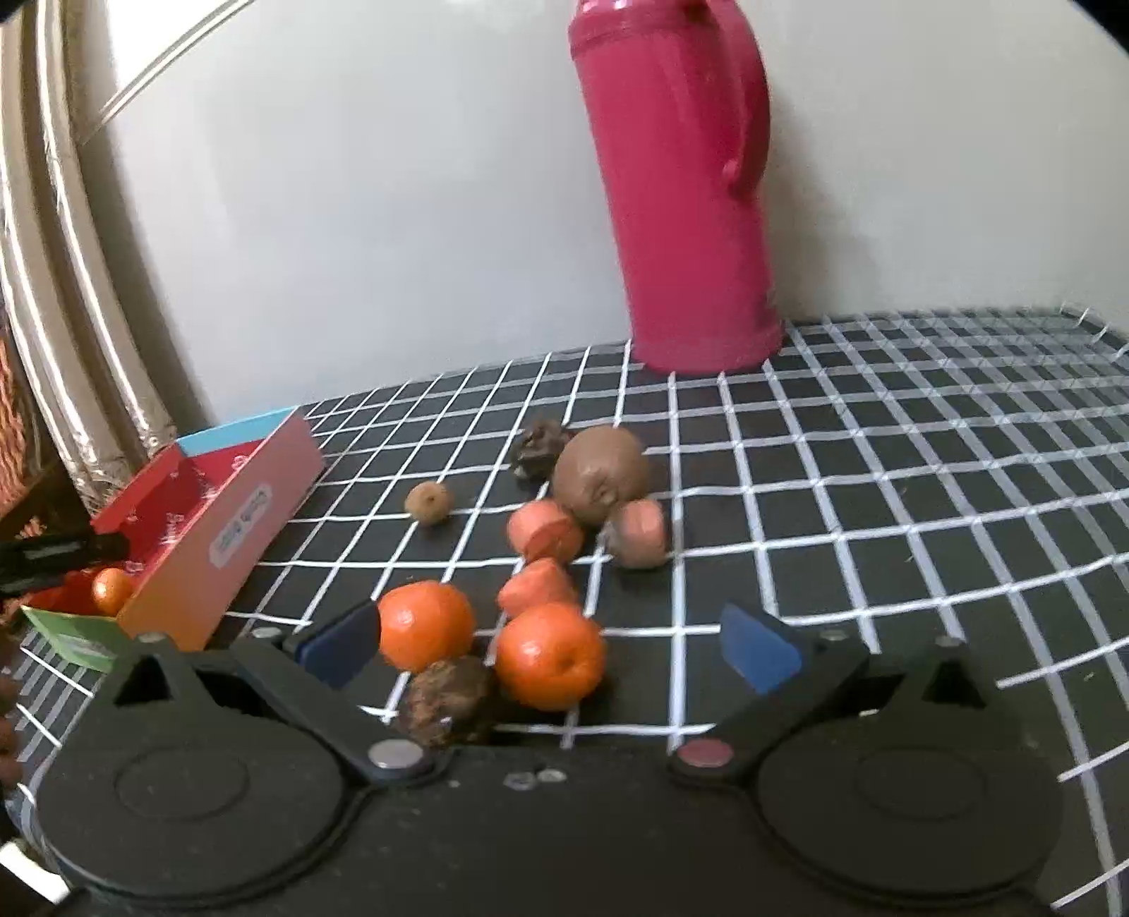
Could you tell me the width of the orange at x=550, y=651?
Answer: Approx. 3.9 centimetres.
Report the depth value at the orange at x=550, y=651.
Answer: Approx. 16.9 centimetres.
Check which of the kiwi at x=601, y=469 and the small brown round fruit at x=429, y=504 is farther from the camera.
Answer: The small brown round fruit.
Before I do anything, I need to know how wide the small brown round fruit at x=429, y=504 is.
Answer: Approx. 2.6 centimetres.
